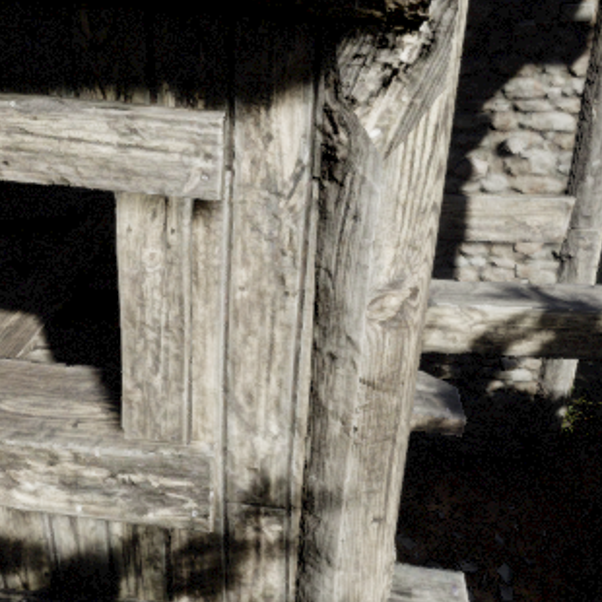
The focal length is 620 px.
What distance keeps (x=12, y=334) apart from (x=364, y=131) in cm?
333

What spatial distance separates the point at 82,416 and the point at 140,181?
106 cm

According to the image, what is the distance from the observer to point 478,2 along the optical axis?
5.76 m

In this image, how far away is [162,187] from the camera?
5.75 feet

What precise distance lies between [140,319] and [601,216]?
6015 mm

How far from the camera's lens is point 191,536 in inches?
100

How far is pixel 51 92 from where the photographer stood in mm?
1740

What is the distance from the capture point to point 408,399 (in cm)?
225

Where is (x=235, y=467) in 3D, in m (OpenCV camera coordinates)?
(-0.25, 0.60, 2.36)

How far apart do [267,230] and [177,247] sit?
0.28 m

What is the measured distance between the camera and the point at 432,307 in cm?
474

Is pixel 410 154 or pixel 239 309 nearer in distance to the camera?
pixel 410 154

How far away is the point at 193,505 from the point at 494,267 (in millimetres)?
5496

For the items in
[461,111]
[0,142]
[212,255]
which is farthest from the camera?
[461,111]

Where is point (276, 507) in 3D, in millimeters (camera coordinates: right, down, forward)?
(-106, 768, 2453)

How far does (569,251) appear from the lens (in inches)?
273

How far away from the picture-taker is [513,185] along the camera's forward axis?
665cm

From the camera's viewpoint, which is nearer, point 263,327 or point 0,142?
point 0,142

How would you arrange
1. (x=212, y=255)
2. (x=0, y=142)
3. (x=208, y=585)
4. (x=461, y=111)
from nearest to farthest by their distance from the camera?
(x=0, y=142), (x=212, y=255), (x=208, y=585), (x=461, y=111)

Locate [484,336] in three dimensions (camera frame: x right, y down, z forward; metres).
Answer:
(1.33, 0.24, 4.85)

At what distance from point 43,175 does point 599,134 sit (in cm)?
597

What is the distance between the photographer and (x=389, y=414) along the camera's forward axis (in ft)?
7.11

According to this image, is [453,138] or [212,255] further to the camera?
[453,138]
